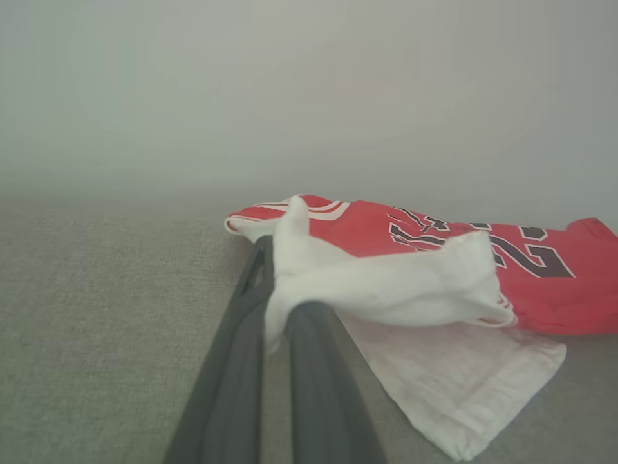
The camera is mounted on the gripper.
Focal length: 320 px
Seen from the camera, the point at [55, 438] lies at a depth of 13.9 cm.
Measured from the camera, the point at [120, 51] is 32.4 cm away.
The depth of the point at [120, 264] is 22.3 cm.
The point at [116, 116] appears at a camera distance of 37.0 cm.
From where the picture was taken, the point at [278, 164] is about 43.2 cm away.
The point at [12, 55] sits 31.4 cm from the camera.
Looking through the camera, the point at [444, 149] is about 44.1 cm away.
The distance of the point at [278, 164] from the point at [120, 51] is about 22.2 cm.
